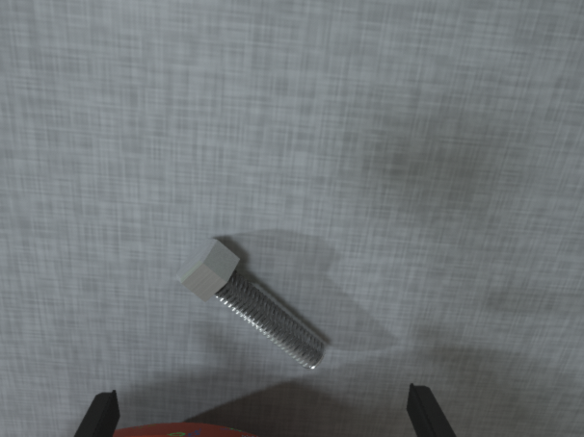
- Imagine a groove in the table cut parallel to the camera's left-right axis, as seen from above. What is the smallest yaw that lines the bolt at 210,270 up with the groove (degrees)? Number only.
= 46
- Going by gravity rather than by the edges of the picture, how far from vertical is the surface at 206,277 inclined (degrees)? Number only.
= 90
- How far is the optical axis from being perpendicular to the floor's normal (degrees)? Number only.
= 67
